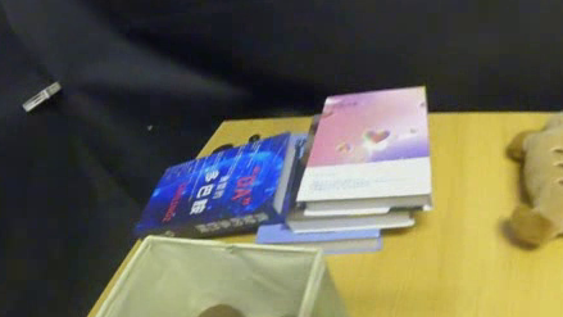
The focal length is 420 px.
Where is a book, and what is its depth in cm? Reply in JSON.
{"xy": [368, 175], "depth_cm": 50.5}
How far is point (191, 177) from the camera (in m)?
0.679
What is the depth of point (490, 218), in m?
0.521
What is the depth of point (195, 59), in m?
0.825
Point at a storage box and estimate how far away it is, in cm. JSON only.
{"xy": [186, 277], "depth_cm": 42.8}
